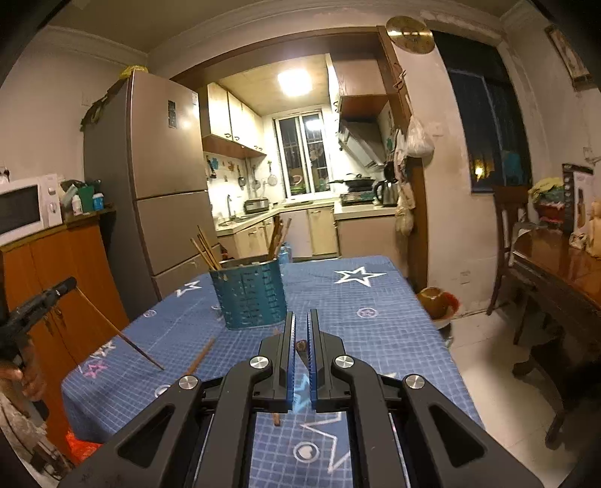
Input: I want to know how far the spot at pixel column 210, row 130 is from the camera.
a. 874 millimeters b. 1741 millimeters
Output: b. 1741 millimeters
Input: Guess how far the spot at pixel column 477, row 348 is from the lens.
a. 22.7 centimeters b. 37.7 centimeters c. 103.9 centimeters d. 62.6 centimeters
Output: c. 103.9 centimeters
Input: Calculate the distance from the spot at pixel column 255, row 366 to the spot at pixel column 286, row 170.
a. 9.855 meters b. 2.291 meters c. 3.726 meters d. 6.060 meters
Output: c. 3.726 meters
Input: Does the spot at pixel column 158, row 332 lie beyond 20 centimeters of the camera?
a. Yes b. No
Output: a. Yes
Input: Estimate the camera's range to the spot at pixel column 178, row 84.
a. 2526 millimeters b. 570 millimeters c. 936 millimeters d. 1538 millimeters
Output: c. 936 millimeters
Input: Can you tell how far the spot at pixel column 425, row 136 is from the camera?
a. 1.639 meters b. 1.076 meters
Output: b. 1.076 meters
